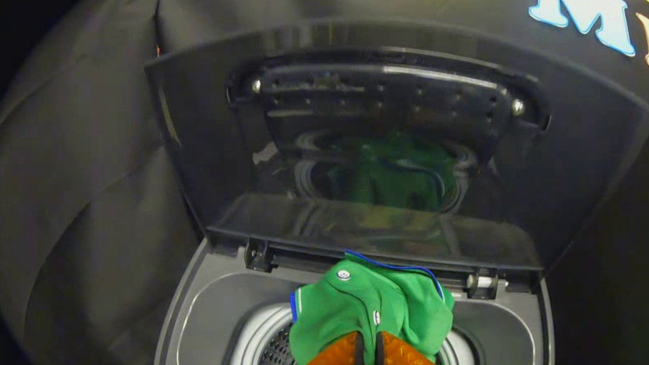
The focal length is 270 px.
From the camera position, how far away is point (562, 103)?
0.359 feet

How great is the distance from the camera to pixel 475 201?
17.6 centimetres

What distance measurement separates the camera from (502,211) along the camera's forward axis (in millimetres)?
173

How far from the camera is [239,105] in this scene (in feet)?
0.573

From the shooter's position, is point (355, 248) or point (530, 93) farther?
point (355, 248)

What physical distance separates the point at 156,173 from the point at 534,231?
2.192ft

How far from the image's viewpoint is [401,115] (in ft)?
0.496

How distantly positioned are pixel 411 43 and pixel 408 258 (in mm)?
202

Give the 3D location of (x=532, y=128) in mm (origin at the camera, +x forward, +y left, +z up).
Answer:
(127, -123, 44)

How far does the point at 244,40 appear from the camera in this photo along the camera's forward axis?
0.469 ft

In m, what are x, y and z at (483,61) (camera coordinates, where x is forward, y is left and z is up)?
(0.116, -0.080, 0.081)

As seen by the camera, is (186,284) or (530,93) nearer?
(530,93)

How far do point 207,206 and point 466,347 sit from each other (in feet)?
1.078

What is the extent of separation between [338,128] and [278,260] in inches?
6.77

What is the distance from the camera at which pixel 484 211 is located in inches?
7.04

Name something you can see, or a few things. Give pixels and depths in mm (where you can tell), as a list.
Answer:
- lid [403, 153]: 168 mm
- green shirt [370, 306]
- washing machine [204, 318]: 223 mm

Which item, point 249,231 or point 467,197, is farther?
point 249,231

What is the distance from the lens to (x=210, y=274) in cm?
25.1
